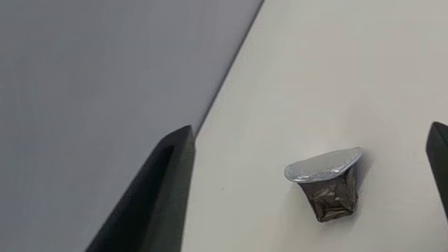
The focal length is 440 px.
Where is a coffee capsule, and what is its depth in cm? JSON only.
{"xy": [329, 186], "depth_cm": 19.3}
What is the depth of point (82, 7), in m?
0.160
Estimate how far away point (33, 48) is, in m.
0.152
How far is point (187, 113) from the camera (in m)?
0.234
